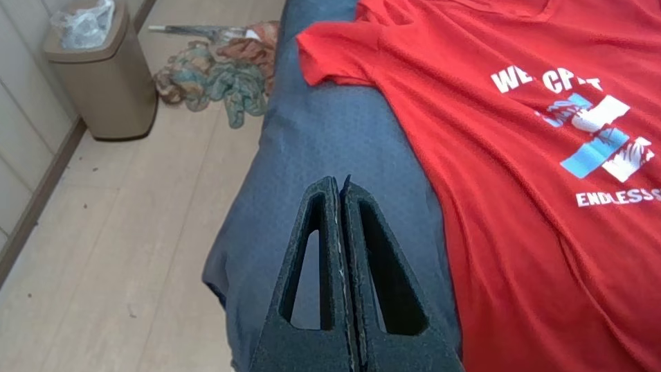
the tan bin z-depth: 1.08 m.
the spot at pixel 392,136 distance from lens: 0.45 m.
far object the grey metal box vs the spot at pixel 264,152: Grey metal box not visible.
